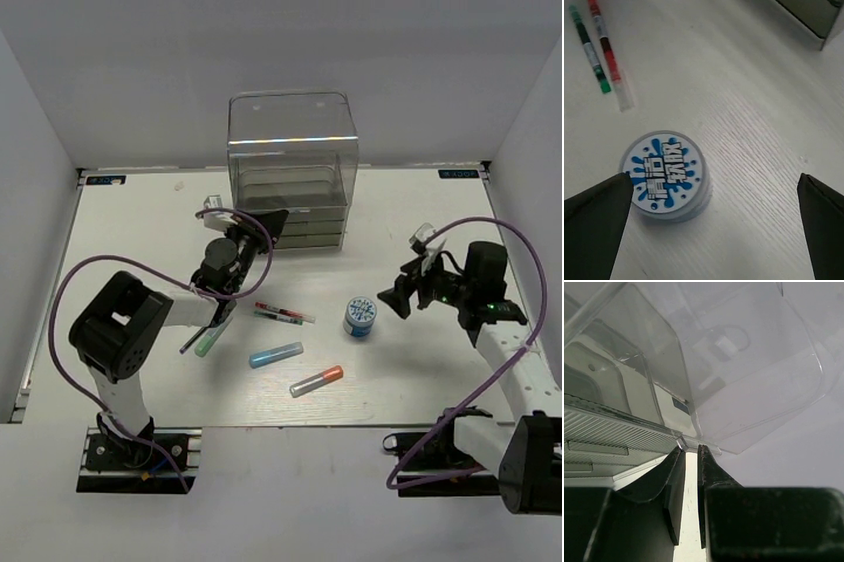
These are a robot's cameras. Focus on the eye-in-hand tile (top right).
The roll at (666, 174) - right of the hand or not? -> no
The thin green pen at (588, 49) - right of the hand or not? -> no
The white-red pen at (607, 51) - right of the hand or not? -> no
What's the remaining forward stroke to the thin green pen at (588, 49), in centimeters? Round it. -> That'd be 20 centimeters.
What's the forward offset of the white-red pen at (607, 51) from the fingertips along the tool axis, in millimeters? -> 197 millimeters in the pointing direction.
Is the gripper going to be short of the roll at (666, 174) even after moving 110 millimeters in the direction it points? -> no
